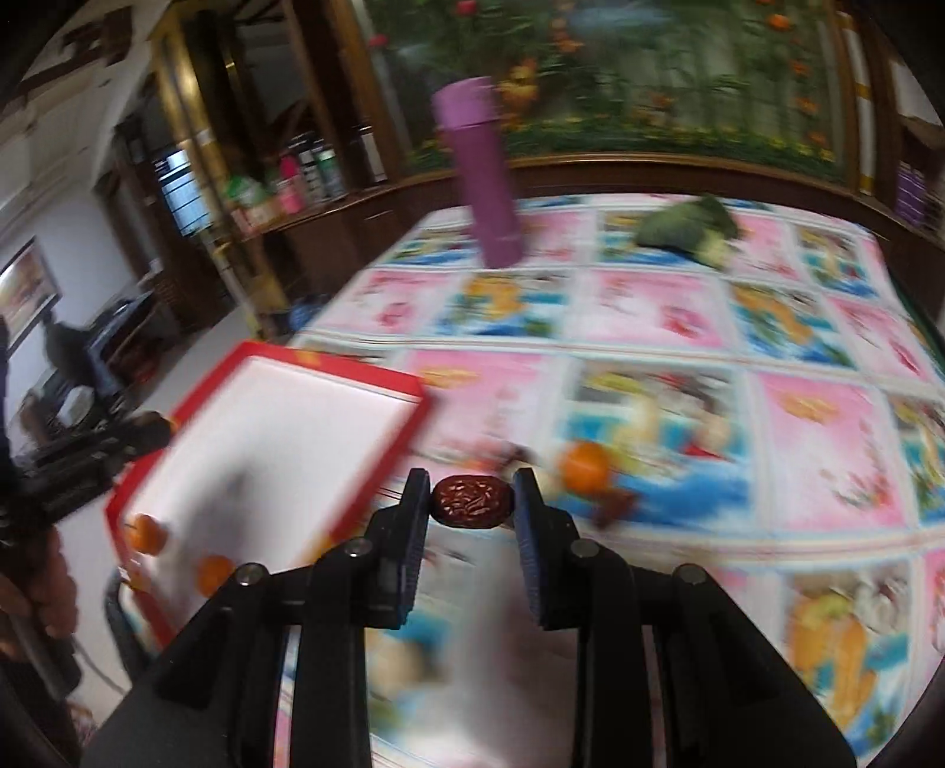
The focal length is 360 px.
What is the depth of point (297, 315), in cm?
161.6
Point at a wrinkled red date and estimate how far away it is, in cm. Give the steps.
Pixel: (471, 503)
Edges: (471, 474), (471, 529)
Apparent size = 529 - 474 = 55 px
True size ~ 1.9 cm
Distance from the camera = focal length * true size / apparent size = 360 * 1.9 / 55 = 12.4 cm
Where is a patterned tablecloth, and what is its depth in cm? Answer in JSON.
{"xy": [650, 308], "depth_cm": 29.2}
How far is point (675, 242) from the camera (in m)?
0.340
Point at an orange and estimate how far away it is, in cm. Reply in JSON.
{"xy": [585, 467], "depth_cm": 17.4}
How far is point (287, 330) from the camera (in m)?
2.053
